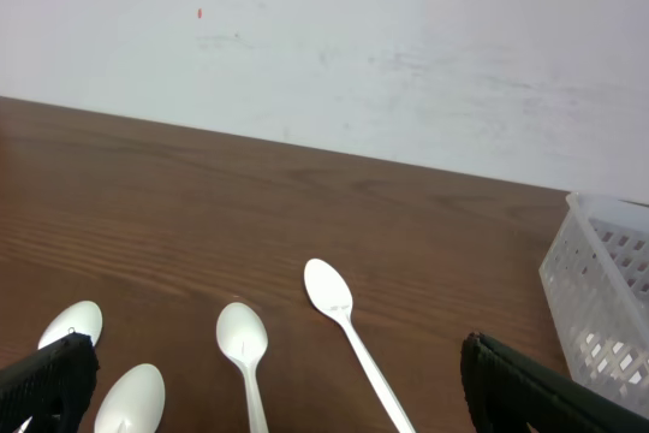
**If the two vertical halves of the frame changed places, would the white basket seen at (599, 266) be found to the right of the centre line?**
No.

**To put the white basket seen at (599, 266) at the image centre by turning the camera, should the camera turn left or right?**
Right.

